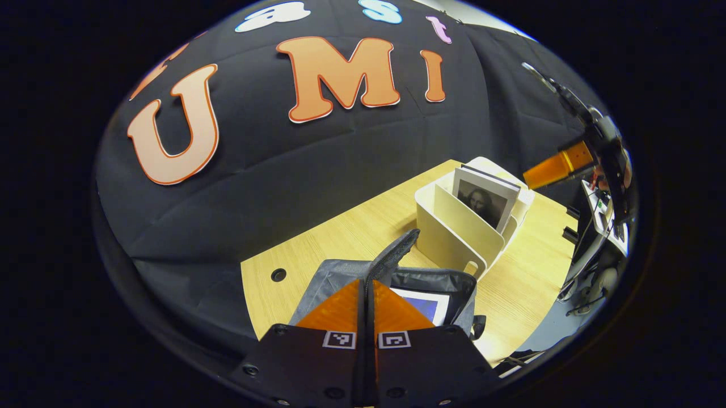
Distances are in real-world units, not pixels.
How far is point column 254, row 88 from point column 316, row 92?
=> The distance is about 16.3 centimetres.
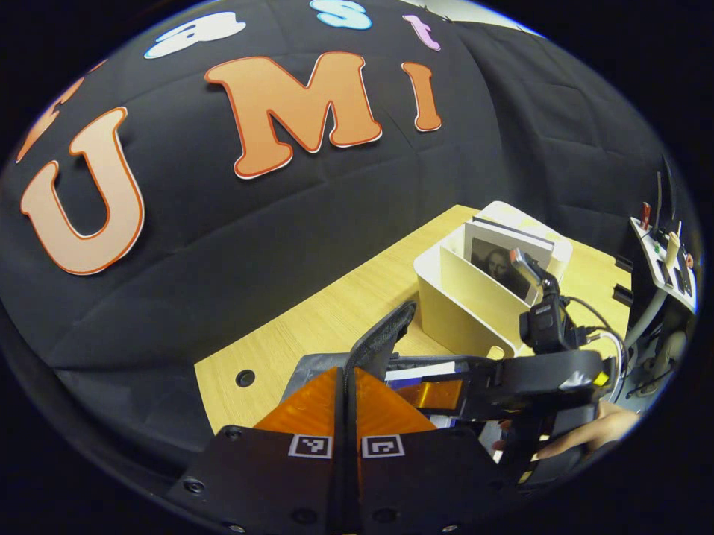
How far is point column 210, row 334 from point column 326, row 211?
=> The distance is about 47.4 centimetres.
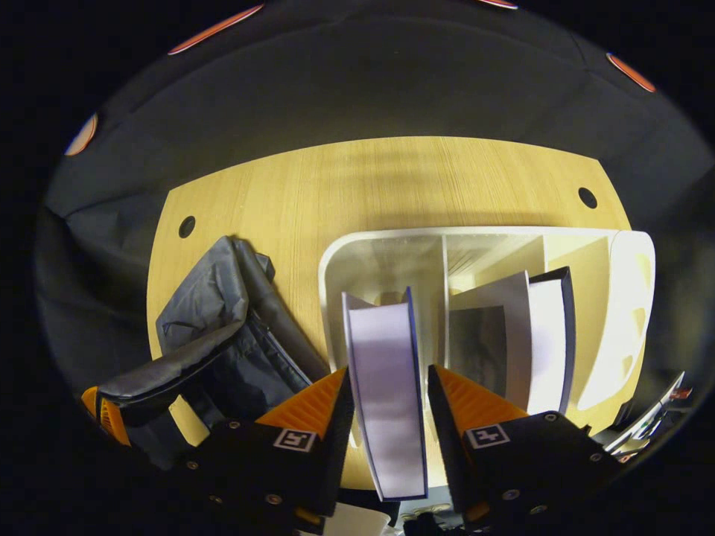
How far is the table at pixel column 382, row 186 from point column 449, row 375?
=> The distance is about 33.7 centimetres.
